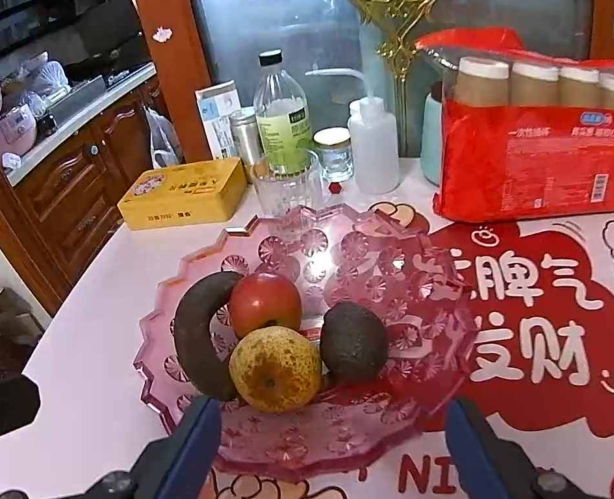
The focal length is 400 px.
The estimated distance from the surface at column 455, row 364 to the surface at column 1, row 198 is 48 inches.
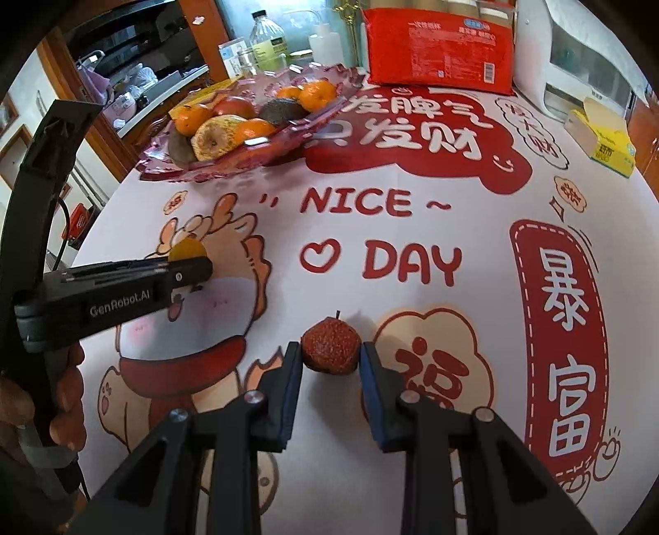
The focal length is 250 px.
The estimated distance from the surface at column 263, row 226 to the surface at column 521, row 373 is 9 inches.
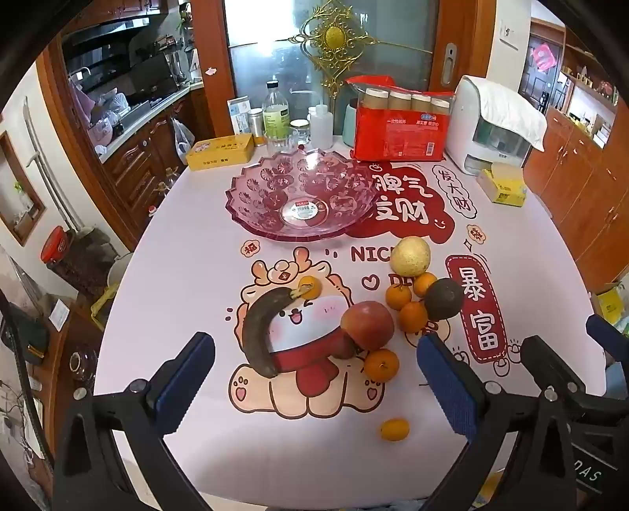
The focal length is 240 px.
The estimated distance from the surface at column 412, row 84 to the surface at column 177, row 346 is 35 inches.
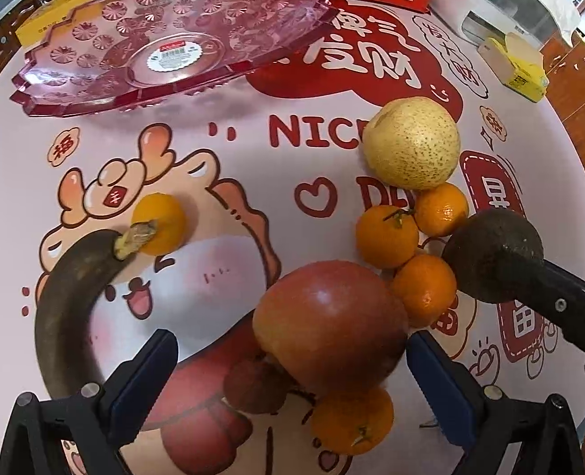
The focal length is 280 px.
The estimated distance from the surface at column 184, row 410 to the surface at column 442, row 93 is 15 inches.
